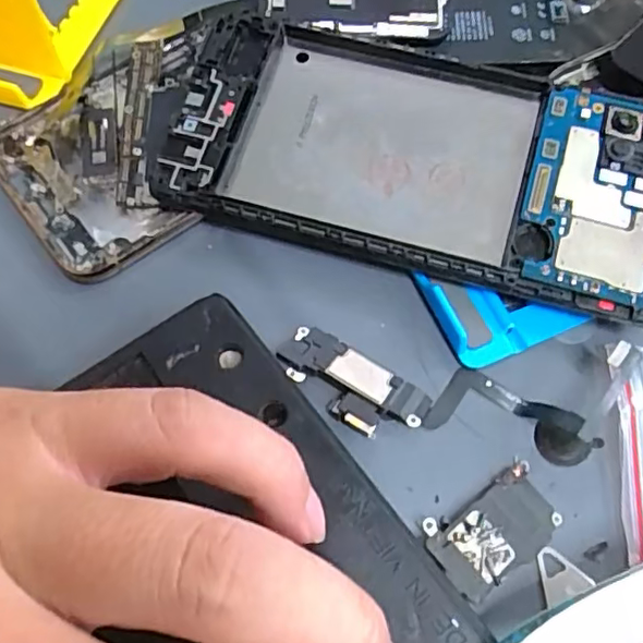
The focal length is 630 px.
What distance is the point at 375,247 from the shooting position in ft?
0.610

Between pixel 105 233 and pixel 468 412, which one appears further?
pixel 105 233

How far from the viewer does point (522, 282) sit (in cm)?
17.9

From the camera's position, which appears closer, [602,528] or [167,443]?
[167,443]

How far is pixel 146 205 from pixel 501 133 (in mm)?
115

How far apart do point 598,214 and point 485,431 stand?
0.071 meters

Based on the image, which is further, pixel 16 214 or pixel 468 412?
pixel 16 214

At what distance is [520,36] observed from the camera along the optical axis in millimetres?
219

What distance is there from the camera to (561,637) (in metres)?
0.134

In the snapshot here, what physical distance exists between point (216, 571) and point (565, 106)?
16.7 cm

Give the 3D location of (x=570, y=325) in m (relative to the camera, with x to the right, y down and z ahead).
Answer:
(0.075, 0.001, 0.186)

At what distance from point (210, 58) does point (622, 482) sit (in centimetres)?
18.0

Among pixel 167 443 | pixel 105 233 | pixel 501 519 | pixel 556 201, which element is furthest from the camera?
pixel 105 233

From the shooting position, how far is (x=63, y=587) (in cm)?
10.2

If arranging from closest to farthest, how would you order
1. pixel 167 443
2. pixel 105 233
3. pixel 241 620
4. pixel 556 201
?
pixel 241 620 → pixel 167 443 → pixel 556 201 → pixel 105 233

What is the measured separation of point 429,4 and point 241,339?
13.9 centimetres

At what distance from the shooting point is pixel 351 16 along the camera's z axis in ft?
0.711

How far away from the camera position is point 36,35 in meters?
0.219

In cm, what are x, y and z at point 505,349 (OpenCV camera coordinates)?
(5.4, 0.8, 18.4)

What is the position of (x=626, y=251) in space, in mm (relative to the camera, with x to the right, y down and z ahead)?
(88, -20, 176)

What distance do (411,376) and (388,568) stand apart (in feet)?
0.181

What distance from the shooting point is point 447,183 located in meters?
0.191

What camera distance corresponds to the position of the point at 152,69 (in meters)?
0.223
